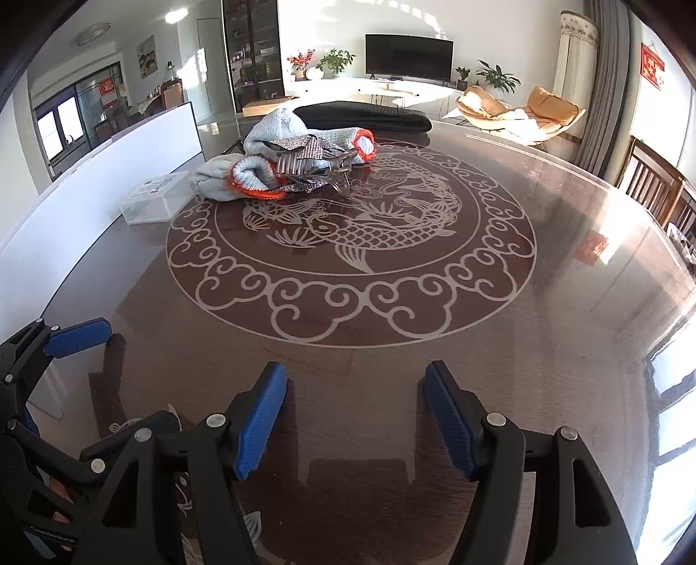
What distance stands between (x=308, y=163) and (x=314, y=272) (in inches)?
4.02

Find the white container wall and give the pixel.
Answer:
(87, 196)

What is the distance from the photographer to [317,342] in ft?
0.453

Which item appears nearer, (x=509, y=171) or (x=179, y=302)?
(x=179, y=302)

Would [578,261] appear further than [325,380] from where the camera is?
Yes

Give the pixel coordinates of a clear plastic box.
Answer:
(155, 198)

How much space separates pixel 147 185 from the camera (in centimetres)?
22.3

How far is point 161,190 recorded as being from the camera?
8.15 inches

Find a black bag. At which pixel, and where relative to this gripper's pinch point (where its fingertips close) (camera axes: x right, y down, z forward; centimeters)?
(361, 115), offset (1.4, -33.6, 23.5)

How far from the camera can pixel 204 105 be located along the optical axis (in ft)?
9.911

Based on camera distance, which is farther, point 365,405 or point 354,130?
point 354,130

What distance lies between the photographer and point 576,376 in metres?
0.116

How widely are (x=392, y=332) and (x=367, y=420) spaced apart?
0.049 meters

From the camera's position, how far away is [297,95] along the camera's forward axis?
2320 millimetres

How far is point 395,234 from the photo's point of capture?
0.635 feet

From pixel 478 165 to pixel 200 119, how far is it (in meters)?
4.746

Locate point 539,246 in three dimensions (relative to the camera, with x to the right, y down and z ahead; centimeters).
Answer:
(16.3, -4.5, 18.9)

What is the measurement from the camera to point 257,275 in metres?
0.170

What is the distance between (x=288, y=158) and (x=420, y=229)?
4.94 inches

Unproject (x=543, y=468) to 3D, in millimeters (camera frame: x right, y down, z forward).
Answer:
(61, 54, 56)
